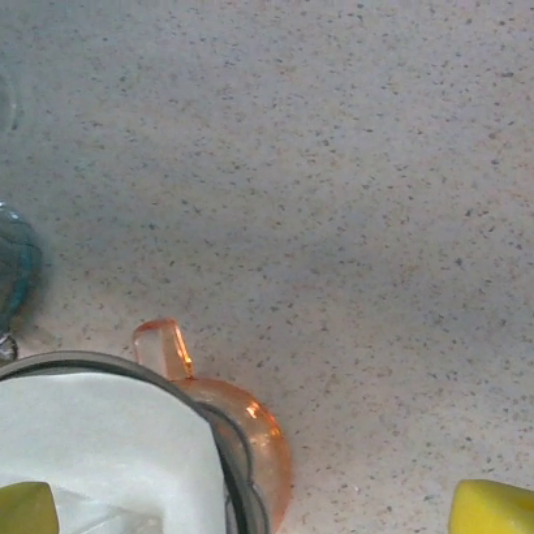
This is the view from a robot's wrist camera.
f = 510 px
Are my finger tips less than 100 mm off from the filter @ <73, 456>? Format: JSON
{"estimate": true}
